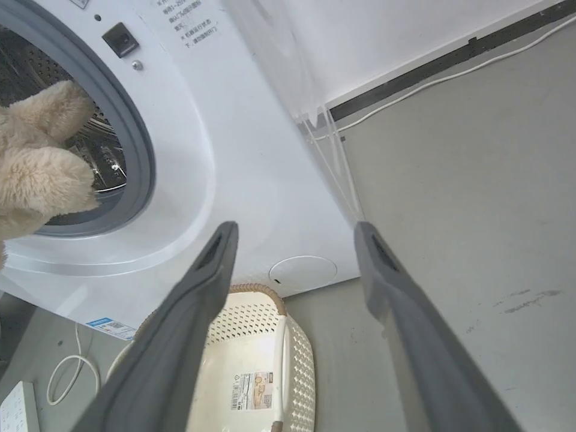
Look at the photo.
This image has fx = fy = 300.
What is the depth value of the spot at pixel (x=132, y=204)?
38.6 cm.
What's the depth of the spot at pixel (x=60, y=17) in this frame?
23.0 cm.
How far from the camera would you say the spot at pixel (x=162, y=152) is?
33.3 cm.
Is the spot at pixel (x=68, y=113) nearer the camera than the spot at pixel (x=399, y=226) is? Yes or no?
Yes.
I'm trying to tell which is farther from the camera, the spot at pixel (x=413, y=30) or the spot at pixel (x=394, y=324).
The spot at pixel (x=413, y=30).
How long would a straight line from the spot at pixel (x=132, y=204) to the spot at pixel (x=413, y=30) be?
74.8 cm.
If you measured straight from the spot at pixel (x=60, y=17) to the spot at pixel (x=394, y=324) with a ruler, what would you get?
32.7 cm.
